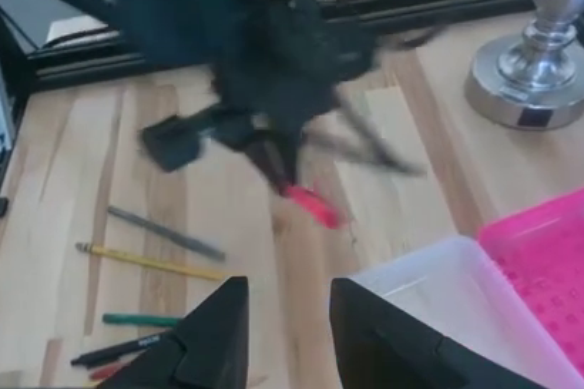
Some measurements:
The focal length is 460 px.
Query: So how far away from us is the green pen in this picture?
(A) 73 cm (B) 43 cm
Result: B
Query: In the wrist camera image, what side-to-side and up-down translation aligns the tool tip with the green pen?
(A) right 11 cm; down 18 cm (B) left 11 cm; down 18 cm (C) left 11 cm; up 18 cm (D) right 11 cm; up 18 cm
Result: B
